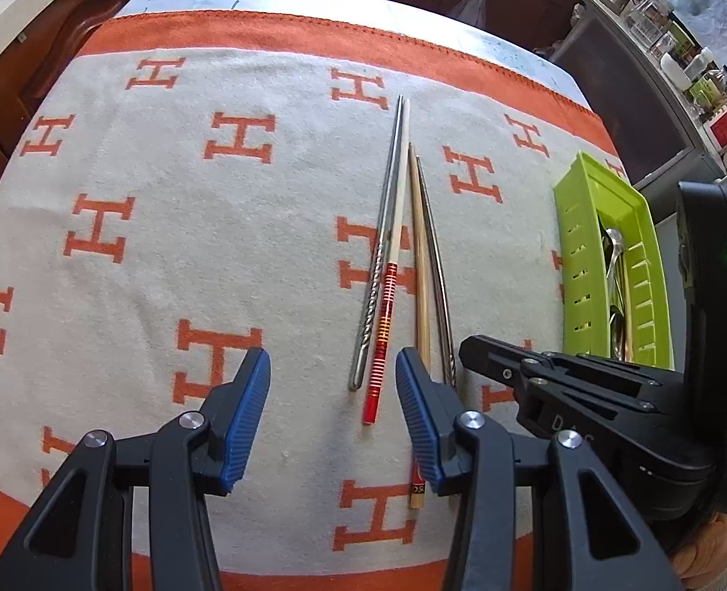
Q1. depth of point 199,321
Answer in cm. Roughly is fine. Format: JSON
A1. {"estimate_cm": 16}

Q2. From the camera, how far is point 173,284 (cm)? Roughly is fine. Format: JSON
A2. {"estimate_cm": 16}

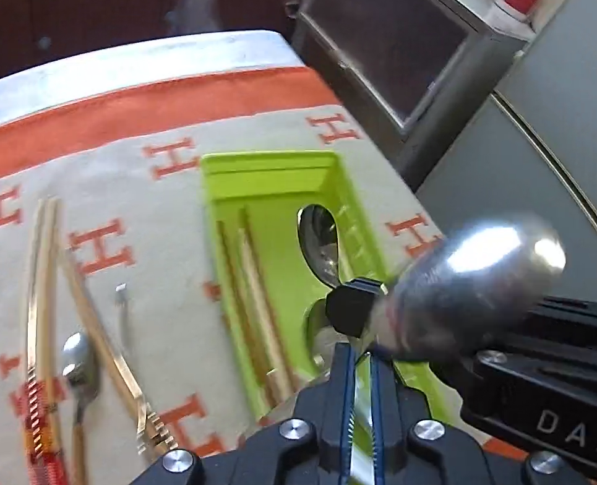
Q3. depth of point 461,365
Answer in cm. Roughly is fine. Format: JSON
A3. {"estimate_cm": 9}

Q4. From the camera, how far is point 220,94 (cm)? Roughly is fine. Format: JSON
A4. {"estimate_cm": 39}

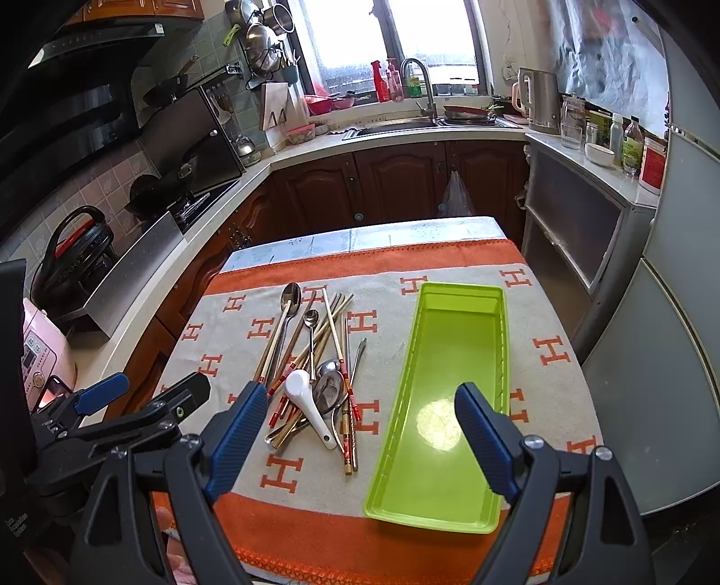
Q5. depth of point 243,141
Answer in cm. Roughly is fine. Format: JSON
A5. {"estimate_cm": 102}

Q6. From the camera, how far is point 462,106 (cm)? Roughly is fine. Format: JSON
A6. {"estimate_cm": 91}

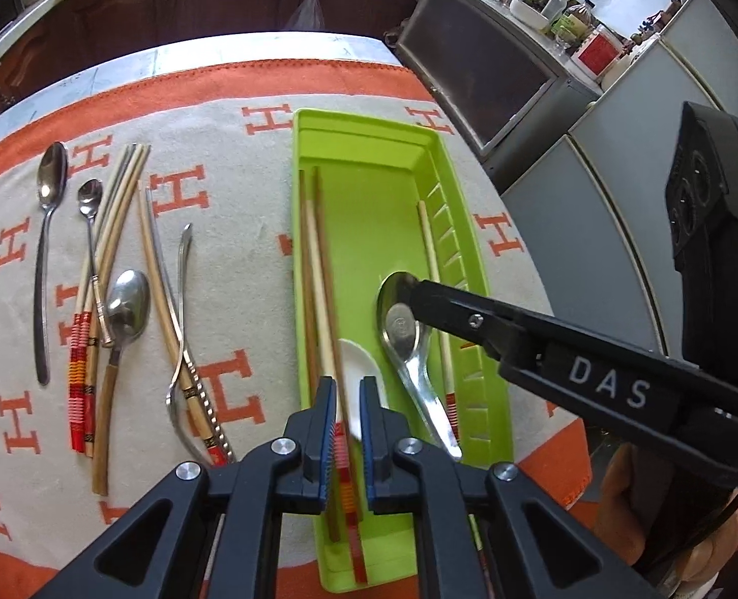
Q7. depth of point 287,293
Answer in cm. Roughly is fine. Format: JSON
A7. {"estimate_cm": 19}

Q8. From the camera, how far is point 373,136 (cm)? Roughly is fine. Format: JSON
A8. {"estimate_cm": 22}

